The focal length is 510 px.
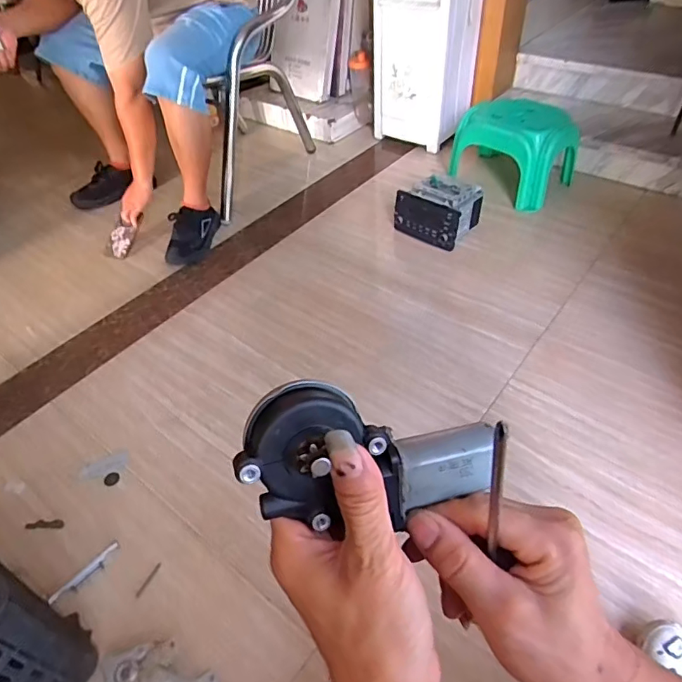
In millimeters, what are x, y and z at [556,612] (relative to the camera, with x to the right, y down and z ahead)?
(105, 132, 247)

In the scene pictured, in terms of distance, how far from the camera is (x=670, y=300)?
1.082 meters

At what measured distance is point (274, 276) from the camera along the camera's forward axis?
1332 mm

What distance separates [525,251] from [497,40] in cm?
65.0

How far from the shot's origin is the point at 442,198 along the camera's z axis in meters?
1.253

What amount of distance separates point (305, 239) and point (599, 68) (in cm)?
90.6

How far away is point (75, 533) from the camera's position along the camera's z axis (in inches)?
35.12

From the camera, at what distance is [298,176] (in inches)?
66.40

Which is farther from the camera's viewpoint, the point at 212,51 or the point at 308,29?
the point at 308,29

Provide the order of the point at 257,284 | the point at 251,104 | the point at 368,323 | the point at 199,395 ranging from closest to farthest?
1. the point at 199,395
2. the point at 368,323
3. the point at 257,284
4. the point at 251,104

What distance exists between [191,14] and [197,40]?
0.084 m

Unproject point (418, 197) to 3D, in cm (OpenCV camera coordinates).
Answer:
(19.5, -36.4, 129.0)

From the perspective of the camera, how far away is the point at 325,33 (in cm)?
169.3

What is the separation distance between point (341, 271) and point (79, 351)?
25.90 inches

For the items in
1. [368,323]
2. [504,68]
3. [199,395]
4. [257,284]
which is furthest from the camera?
[504,68]

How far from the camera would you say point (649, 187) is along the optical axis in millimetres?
1264

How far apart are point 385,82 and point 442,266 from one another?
0.669m

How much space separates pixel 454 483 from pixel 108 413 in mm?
955

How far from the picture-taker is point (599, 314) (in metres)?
1.101

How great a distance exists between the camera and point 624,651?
264 mm

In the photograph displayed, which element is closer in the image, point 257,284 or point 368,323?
point 368,323

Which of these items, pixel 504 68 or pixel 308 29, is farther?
pixel 308 29

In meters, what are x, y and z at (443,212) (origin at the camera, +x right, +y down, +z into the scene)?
(0.253, -0.316, 1.251)
